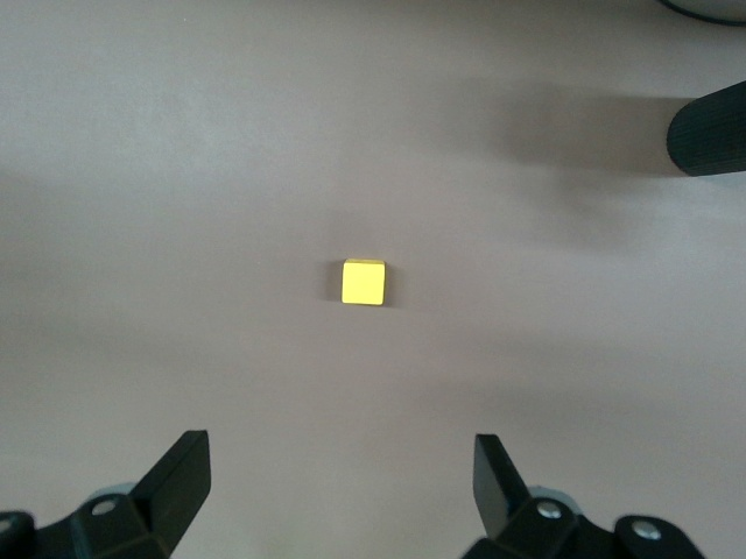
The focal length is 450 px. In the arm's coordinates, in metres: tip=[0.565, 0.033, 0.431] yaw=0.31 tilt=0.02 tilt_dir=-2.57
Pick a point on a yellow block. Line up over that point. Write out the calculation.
Yellow block: at (364, 276)
Going straight down, the gripper lands at: (369, 292)
Error right in the picture: about -0.005 m
Error up in the picture: about 0.020 m
Picture right, in the arm's axes = (cos(yaw), sin(yaw)) = (cos(0.31), sin(0.31)) = (0.952, 0.305)
Picture up, in the arm's axes = (-sin(yaw), cos(yaw)) = (-0.305, 0.952)
Move = error right * picture right + error up * picture up = -0.005 * (0.952, 0.305) + 0.020 * (-0.305, 0.952) = (-0.011, 0.018) m
Target = tip + move = (0.565, 0.033) + (-0.011, 0.018) = (0.554, 0.051) m
Length of the move = sqrt((-0.011)^2 + 0.018^2) = 0.021 m
Lined up to begin with (within 0.02 m)? 0.021 >= 0.02, so no
